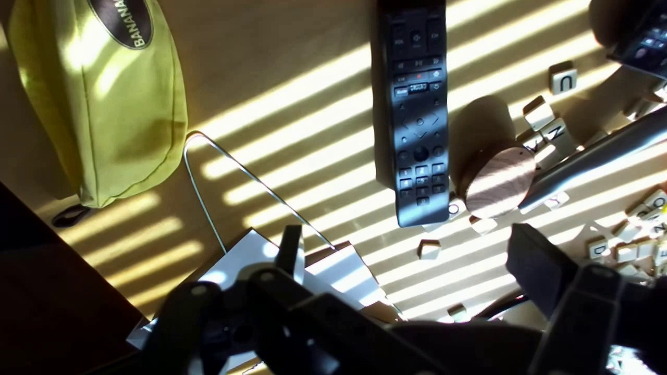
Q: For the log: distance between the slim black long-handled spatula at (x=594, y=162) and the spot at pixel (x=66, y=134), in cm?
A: 41 cm
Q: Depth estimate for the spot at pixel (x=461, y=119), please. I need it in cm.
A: Depth: 31 cm.
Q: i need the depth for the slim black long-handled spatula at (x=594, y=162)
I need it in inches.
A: I'd say 12 in.
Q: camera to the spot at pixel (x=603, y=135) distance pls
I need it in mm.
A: Maybe 326 mm.
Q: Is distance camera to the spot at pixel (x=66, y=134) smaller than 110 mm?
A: Nope
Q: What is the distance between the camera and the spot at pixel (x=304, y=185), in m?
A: Roughly 0.34 m.
